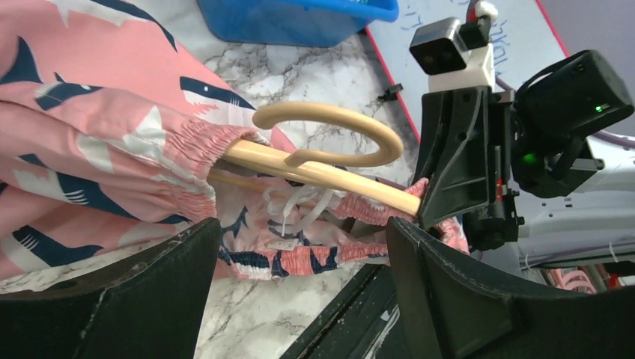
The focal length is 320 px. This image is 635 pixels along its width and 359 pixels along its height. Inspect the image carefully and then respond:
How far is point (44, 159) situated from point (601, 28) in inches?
31.88

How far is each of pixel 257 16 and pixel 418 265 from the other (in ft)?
1.250

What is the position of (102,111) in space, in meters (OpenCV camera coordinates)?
(-0.119, -0.039, 0.175)

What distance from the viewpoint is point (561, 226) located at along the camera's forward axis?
18.06 inches

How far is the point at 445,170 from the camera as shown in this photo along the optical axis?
253 mm

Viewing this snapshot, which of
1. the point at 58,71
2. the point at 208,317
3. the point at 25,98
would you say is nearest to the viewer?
the point at 25,98

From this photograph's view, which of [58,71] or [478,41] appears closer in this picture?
[58,71]

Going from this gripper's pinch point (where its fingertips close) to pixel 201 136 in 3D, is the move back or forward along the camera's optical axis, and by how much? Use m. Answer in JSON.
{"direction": "forward", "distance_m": 0.028}

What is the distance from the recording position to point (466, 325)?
0.236 feet

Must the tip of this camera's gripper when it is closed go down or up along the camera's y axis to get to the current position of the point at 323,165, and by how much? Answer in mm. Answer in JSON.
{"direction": "up", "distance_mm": 30}

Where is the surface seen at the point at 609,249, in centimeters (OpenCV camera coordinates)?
(63.4, 14.5, 70.1)

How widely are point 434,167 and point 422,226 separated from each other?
5.5cm

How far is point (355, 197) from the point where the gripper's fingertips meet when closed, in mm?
98

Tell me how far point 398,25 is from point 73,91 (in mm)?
585

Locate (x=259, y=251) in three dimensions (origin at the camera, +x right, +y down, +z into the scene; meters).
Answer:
(-0.053, 0.059, 0.281)

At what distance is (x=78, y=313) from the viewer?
5.9 centimetres

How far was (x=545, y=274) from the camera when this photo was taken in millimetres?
884

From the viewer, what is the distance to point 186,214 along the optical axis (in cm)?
19.9

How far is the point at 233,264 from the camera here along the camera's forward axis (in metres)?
0.269

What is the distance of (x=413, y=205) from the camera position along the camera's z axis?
0.799ft

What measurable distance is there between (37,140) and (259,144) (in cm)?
11.7

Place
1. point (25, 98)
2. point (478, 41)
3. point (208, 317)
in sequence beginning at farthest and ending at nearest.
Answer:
point (208, 317) → point (478, 41) → point (25, 98)

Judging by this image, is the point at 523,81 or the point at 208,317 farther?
the point at 523,81

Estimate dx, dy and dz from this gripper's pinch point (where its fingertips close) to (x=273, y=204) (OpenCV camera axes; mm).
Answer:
(-29, -2, 103)

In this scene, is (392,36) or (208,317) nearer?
(208,317)

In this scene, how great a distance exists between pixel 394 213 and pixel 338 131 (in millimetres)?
299

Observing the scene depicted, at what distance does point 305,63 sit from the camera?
1.716ft
